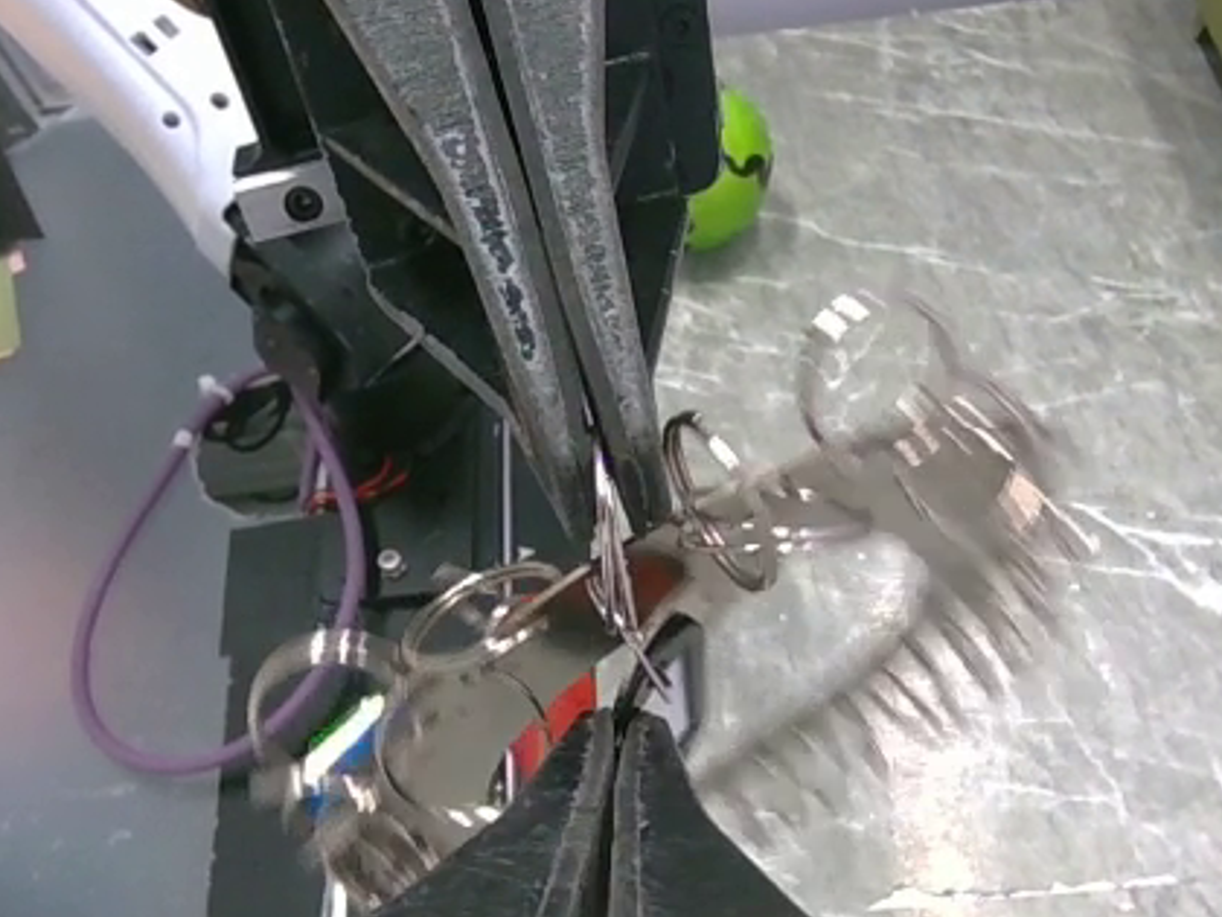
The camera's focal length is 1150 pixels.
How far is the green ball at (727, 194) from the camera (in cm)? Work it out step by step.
True size ~ 6.7 cm
Edge pixels: (711, 249), (754, 107)
Size in the image = sqrt((754 - 711)**2 + (249 - 107)**2) = 148 px
Depth = focal length * true size / size in the image = 1150 * 6.7 / 148 = 52.1 cm
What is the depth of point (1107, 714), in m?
0.45
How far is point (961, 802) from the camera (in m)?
0.44
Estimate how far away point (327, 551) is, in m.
0.52
